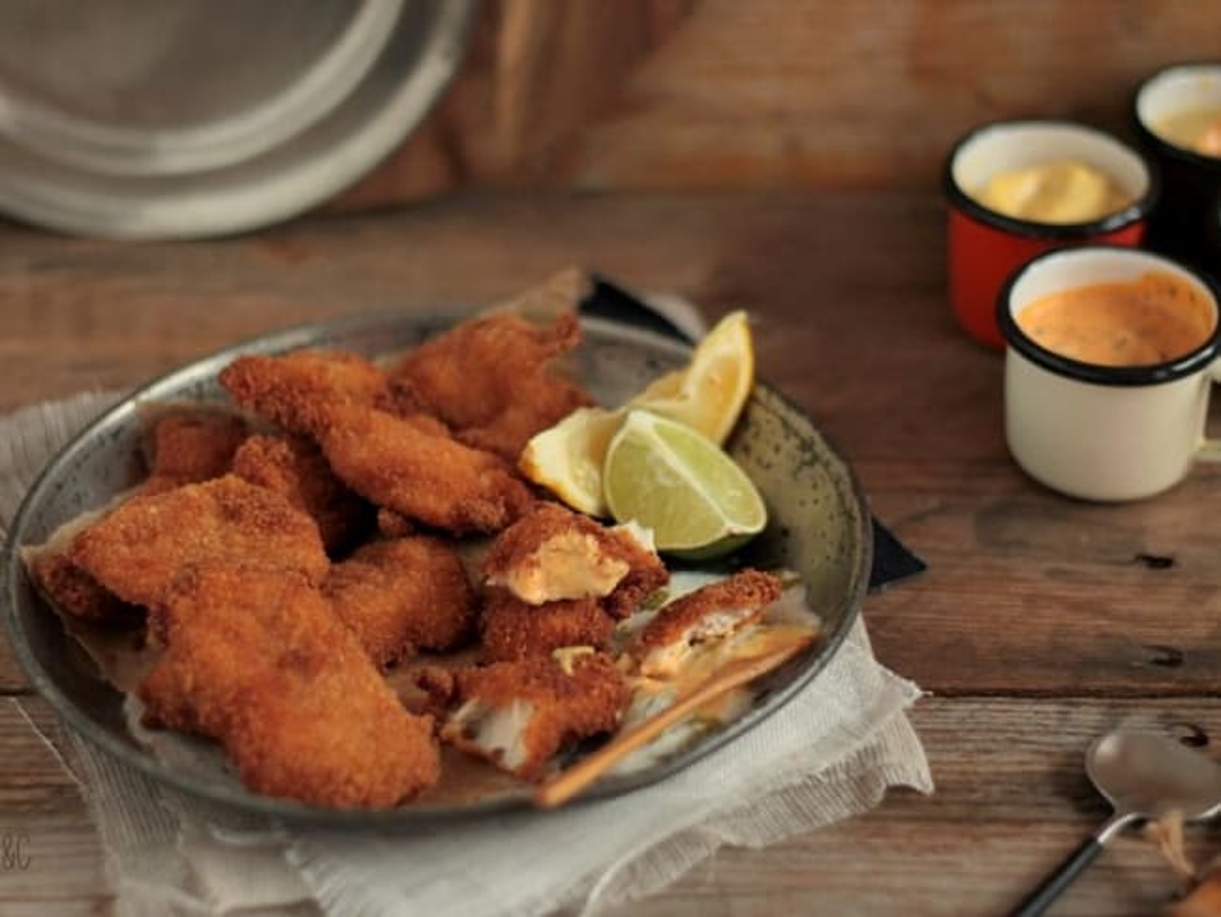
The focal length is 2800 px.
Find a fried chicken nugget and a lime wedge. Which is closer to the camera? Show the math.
Fried chicken nugget: at (286, 692), depth ≈ 74.7 cm
Lime wedge: at (680, 487), depth ≈ 84.0 cm
Depths: 74.7 < 84.0
Closer: fried chicken nugget
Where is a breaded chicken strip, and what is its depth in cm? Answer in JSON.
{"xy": [378, 438], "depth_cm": 84.6}
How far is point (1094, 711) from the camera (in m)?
0.814
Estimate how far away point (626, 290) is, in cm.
100.4
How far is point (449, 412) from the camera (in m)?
0.887
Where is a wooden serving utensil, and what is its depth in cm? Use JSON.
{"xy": [660, 724], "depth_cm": 75.3}
